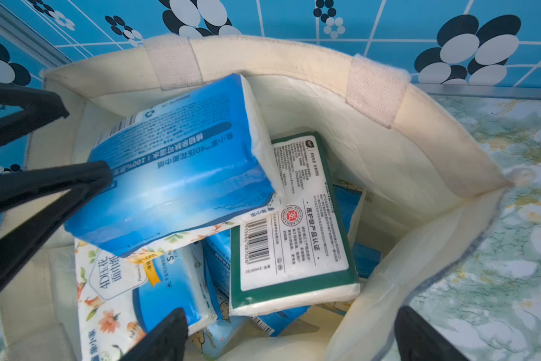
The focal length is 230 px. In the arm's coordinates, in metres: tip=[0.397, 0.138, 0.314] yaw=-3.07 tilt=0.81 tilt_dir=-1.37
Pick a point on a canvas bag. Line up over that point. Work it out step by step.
Canvas bag: pixel (400, 148)
Spot straight below the gripper: (300, 303)
Offset right in the image ≈ 0.070 m
Offset up in the image ≈ 0.091 m
Image right, in the arm's axes = (cos(yaw), sin(yaw)) = (cos(-3.07), sin(-3.07)) = (-0.997, -0.072)
Image up, in the arm's axes = (-sin(yaw), cos(yaw)) = (0.072, -0.997)
Move = offset right * image right + offset up * image up = 0.070 * (-0.997, -0.072) + 0.091 * (0.072, -0.997) = (-0.063, -0.096) m
Target = tip + move = (0.397, 0.138) + (-0.063, -0.096) = (0.334, 0.042) m
Distance to move = sqrt((-0.063)^2 + (-0.096)^2) = 0.115 m
Already lined up (within 0.02 m)? 0.115 >= 0.02, so no
